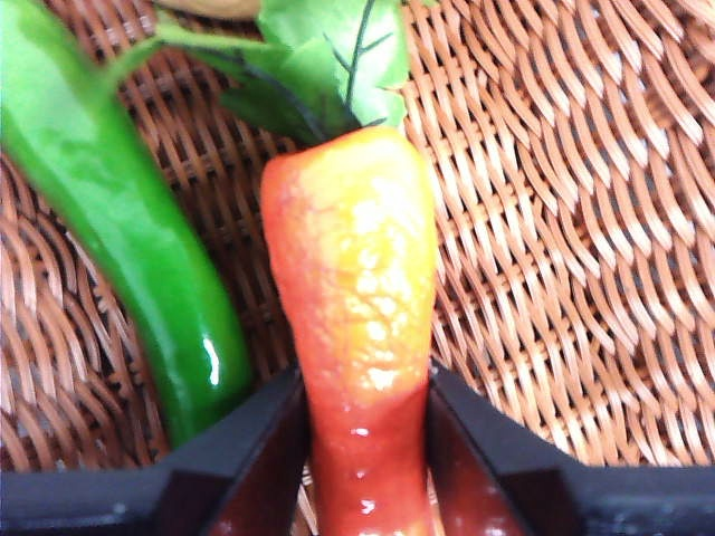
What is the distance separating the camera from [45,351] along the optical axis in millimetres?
130

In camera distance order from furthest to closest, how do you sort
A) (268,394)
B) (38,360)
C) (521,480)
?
(38,360), (268,394), (521,480)

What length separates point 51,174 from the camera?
0.362 ft

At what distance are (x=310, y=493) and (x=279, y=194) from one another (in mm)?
84

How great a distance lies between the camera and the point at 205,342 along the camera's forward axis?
114 mm

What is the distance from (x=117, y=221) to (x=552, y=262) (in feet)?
0.371

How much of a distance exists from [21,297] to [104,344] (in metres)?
0.024

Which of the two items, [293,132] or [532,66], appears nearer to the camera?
[293,132]

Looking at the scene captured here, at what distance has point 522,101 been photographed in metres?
0.145

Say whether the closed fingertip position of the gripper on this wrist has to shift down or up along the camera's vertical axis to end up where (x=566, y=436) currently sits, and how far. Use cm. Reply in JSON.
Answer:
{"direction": "down", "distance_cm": 2.0}

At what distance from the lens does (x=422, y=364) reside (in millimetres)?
104

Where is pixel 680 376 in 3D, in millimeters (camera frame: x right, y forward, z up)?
(86, 139, -29)

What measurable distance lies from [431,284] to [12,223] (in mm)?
111

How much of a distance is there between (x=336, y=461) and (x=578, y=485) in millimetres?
54

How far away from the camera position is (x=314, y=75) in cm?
10.9

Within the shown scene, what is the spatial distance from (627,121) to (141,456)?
157 millimetres

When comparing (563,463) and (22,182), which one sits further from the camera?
(22,182)

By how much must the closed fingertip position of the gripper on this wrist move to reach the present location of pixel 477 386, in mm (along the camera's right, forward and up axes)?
(31, 9, -6)

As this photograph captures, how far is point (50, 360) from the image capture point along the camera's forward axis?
131 millimetres

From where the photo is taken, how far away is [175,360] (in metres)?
0.112

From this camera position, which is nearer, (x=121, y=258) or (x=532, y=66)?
(x=121, y=258)

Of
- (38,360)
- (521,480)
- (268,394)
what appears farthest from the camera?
(38,360)

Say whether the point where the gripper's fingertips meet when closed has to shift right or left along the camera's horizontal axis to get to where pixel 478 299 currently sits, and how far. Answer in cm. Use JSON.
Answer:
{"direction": "right", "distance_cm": 3.2}

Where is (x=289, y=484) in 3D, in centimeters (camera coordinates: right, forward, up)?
(-1.5, 10.3, -4.4)

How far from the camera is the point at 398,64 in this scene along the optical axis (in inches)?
4.54

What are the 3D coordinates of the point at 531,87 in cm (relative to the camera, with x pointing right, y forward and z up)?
(4.6, 14.3, 5.1)

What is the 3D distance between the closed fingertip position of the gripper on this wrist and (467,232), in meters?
0.048
